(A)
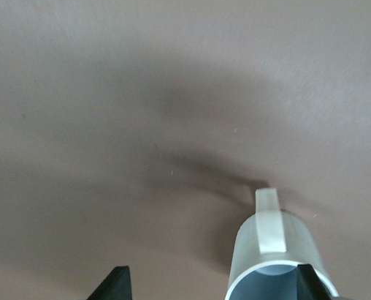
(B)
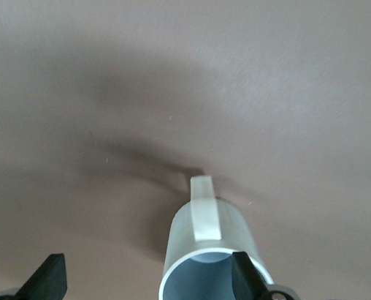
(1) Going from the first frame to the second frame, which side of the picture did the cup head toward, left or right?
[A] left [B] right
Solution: [A]
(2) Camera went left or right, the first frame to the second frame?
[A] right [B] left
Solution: [A]
